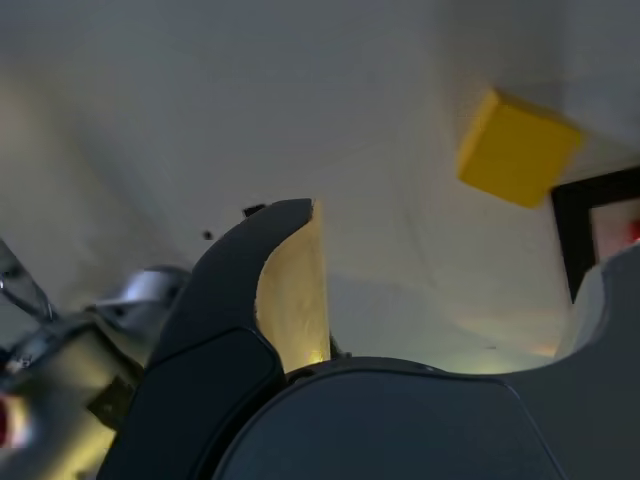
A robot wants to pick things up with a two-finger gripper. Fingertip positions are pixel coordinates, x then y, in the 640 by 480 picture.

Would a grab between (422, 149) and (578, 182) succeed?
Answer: Yes

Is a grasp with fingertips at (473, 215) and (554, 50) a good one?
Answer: Yes

